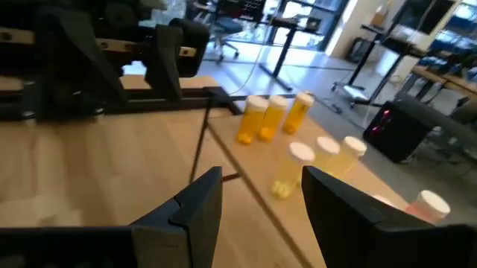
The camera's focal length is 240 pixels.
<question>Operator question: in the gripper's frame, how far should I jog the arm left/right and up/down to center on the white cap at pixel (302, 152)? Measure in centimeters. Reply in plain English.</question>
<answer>Aligning the claw with the white cap at pixel (302, 152) in the end effector's frame takes 4.5 centimeters to the right and 4.1 centimeters down.</answer>
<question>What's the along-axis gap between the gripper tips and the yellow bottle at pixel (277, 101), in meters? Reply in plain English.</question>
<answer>To be level with the yellow bottle at pixel (277, 101), the gripper must still advance 0.204 meters.</answer>
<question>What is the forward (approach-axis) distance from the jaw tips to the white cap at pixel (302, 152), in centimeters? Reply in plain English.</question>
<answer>Along the gripper's pointing direction, the white cap at pixel (302, 152) lies ahead of the fingertips by 11.3 centimeters.</answer>
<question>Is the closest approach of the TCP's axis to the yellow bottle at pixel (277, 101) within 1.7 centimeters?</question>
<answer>No</answer>
